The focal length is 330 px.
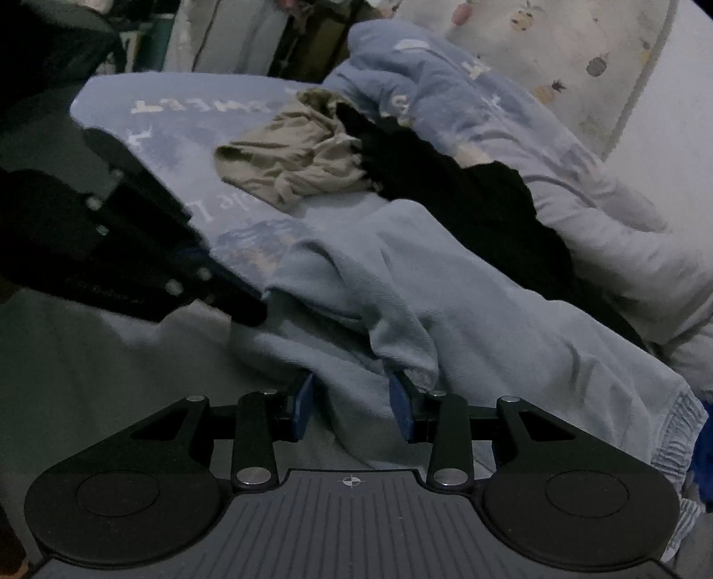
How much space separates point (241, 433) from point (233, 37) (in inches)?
51.07

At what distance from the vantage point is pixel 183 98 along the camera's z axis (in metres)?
0.381

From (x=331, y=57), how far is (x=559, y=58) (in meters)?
0.900

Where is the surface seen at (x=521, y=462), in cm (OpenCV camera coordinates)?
(3.4, 3.2, 5.9)

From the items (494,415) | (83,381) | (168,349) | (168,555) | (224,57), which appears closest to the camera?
(168,555)

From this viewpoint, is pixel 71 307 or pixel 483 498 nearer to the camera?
pixel 483 498

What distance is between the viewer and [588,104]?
0.860 metres

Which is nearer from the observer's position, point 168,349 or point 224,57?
point 168,349

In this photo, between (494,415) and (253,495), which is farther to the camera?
(494,415)

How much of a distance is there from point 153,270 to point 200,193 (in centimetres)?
19.6

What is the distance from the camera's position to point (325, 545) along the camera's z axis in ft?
0.138

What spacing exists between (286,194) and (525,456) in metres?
0.295

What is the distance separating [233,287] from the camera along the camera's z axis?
0.135 metres

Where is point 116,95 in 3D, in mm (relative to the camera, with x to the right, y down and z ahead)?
(-339, -300, 320)

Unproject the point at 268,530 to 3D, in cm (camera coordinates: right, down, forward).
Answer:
(-1.4, 3.6, 4.4)

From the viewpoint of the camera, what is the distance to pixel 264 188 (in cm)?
30.1

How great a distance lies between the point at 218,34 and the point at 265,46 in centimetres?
27.6

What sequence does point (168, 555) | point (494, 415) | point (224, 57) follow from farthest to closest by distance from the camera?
point (224, 57)
point (494, 415)
point (168, 555)

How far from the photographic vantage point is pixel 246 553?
0.038m

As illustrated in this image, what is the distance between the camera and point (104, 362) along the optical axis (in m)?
0.152

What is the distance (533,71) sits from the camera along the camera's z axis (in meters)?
0.946

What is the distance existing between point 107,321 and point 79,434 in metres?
0.073

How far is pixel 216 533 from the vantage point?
41 millimetres
